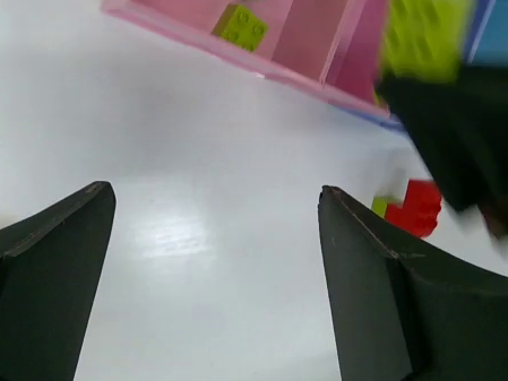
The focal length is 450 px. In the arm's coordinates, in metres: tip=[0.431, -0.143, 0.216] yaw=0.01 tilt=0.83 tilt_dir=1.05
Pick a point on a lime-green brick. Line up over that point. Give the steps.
Lime-green brick: at (240, 27)
Where the gripper would land: (88, 120)
Gap right in the picture ≈ 0.111 m
Gap up in the picture ≈ 0.068 m
Picture right, in the arm's axes = (cos(yaw), sin(yaw)) = (cos(0.01), sin(0.01)) = (1.000, 0.010)
Picture up, in the arm's axes = (-sin(yaw), cos(yaw)) = (-0.010, 1.000)
Move = gap right × picture right + gap up × picture up = 0.111 × (1.000, 0.010) + 0.068 × (-0.010, 1.000) = (0.110, 0.069) m
New position = tip + move = (0.431, -0.143) + (0.110, 0.069) = (0.541, -0.074) m
Distance to move = √(0.110² + 0.069²) = 0.130 m
Already lined up (within 0.02 m)? 0.130 ≥ 0.02, so no
